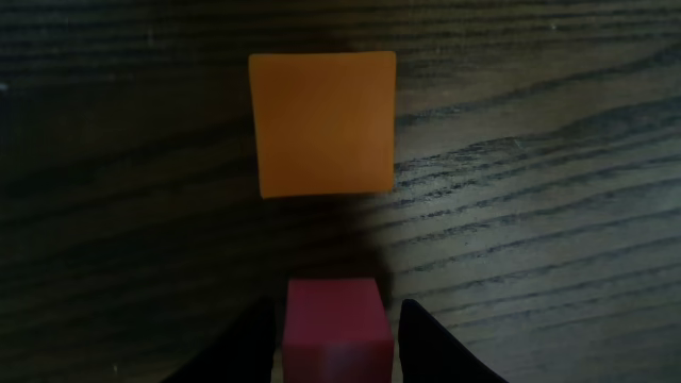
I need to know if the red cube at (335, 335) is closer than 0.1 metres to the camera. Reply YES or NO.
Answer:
YES.
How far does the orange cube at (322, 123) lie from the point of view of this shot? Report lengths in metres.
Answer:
0.061
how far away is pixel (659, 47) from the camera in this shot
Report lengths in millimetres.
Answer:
89
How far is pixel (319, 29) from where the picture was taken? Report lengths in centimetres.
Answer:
8.2
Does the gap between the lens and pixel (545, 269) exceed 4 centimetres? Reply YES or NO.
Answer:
YES.
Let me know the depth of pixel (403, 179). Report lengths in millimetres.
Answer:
95
